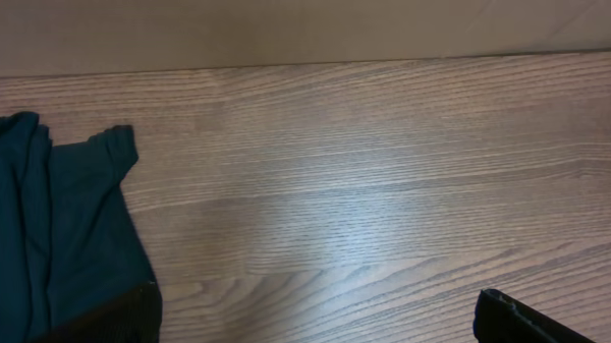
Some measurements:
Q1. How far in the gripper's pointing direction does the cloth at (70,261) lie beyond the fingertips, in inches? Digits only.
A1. 7.9

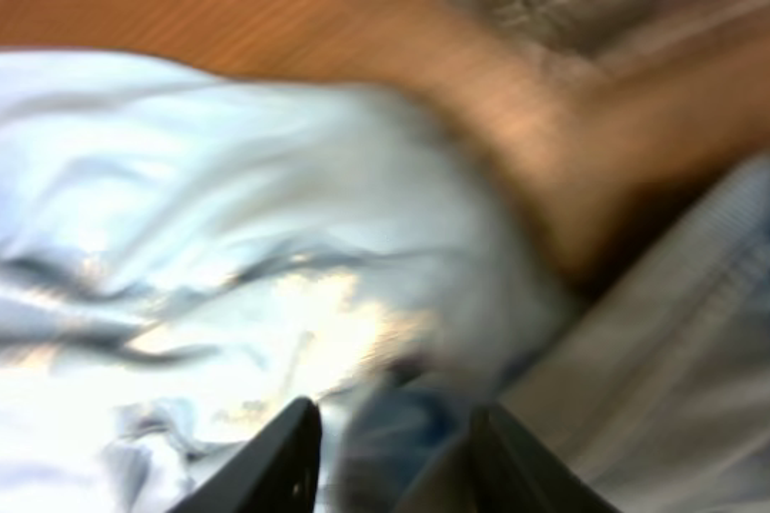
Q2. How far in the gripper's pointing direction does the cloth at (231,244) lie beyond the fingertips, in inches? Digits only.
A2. 3.6

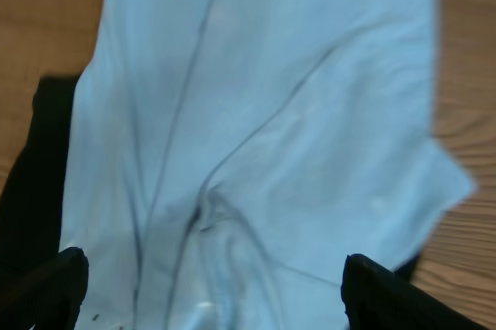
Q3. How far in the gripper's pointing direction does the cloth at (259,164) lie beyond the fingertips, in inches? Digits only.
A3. 5.0

